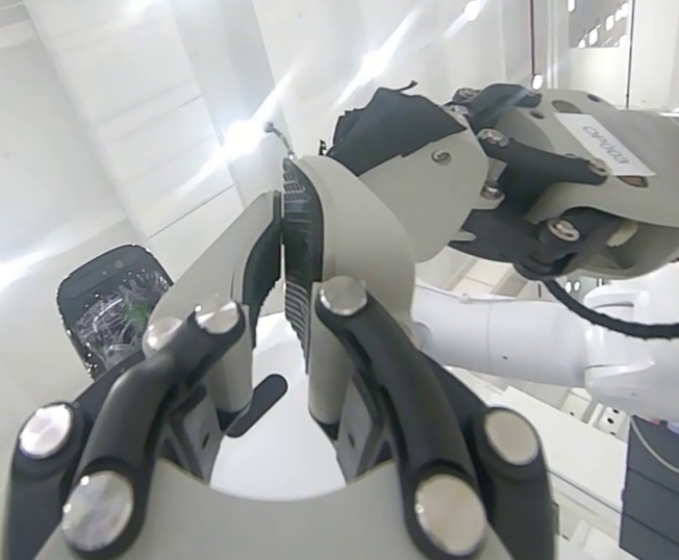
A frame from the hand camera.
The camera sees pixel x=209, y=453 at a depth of 10.1 cm.
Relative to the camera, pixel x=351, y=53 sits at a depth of 371.3 cm.
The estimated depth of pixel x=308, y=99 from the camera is 350.5 cm.
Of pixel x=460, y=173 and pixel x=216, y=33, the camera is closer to pixel x=460, y=173.
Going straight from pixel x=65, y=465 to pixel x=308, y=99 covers 374.4 cm.
